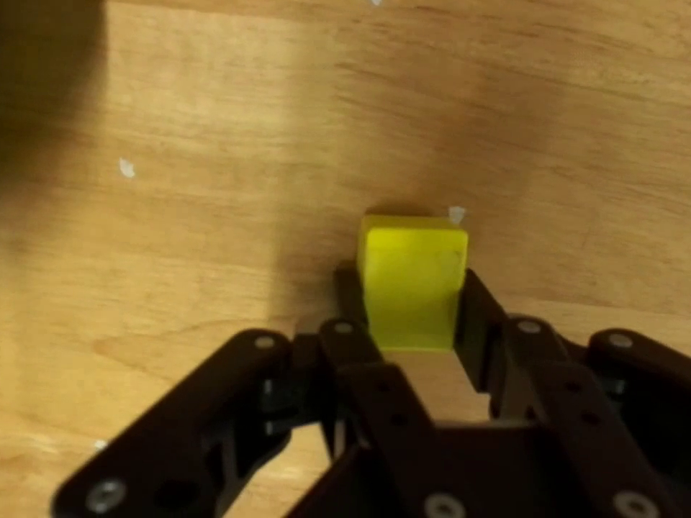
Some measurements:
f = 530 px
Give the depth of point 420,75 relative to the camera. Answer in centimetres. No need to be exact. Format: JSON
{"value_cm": 16}

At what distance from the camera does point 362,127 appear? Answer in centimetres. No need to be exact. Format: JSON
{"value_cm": 16}

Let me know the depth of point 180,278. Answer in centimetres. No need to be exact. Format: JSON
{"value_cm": 18}

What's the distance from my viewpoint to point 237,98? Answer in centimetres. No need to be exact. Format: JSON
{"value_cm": 16}

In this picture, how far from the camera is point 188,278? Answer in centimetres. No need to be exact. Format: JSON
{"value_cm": 18}

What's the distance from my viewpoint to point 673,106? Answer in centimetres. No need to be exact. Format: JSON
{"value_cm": 16}

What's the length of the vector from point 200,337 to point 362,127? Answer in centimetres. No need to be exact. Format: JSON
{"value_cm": 9}

